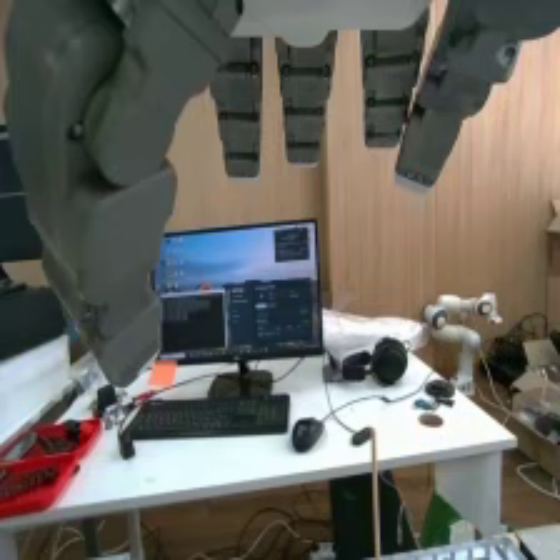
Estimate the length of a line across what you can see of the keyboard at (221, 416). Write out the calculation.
Physical size ≈ 43.6 cm
Endpoints: (133, 421), (288, 414)
Size in pixels = √((288 − 133)² + (421 − 414)²) = 155 px
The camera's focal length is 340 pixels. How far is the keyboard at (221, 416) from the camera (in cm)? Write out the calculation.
Distance from the camera = focal length × physical size / size in pixels = 340 × 43.6 / 155 = 95.6 cm
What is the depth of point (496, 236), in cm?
285.8
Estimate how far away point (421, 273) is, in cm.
272.6
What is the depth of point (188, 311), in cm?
111.0
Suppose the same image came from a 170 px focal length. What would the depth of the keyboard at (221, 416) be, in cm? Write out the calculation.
Distance from the camera = focal length × physical size / size in pixels = 170 × 43.6 / 155 = 47.8 cm
